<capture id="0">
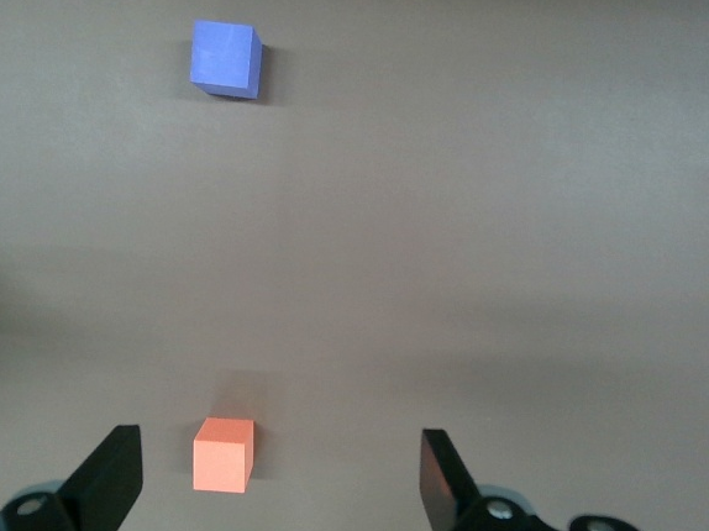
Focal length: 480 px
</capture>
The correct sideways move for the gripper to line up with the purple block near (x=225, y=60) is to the left.
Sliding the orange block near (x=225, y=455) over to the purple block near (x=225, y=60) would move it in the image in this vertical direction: up.
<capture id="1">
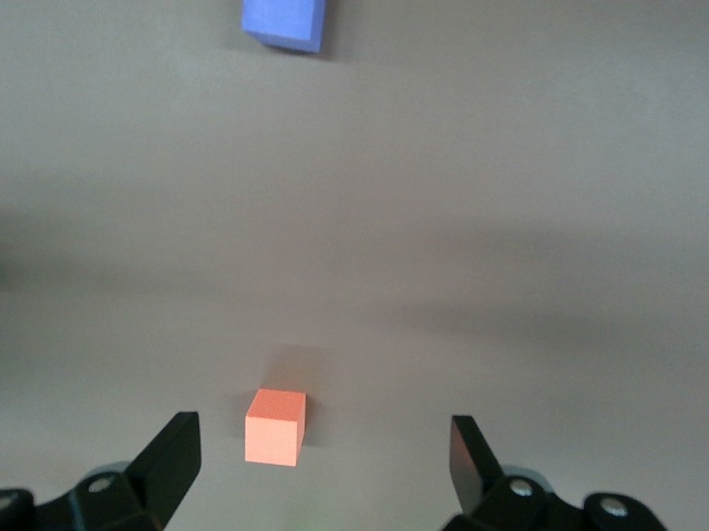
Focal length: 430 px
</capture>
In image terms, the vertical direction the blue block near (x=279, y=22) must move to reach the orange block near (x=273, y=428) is down.
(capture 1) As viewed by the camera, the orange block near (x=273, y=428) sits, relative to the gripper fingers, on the left.
